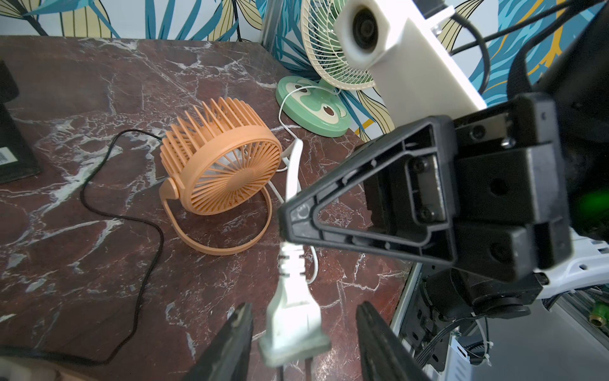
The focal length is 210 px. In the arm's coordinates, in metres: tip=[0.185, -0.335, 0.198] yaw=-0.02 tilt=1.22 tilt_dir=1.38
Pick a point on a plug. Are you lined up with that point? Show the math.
Plug: at (293, 332)
Where the gripper would land if it went straight down: (303, 310)
Gap right in the picture ≈ -0.007 m
Gap up in the picture ≈ -0.009 m
Picture right, in the arm's axes = (cos(yaw), sin(yaw)) = (cos(-0.02), sin(-0.02)) = (1.000, -0.020)
Picture up, in the arm's axes = (-sin(yaw), cos(yaw)) = (0.020, 1.000)
Move = gap right × picture right + gap up × picture up = -0.007 × (1.000, -0.020) + (-0.009) × (0.020, 1.000) = (-0.007, -0.009) m
New position = tip + move = (0.185, -0.335) + (-0.007, -0.009) = (0.178, -0.344) m
Distance to move = √((-0.007)² + (-0.009)²) = 0.011 m
Lined up (within 0.02 m)? 0.011 < 0.02, so yes
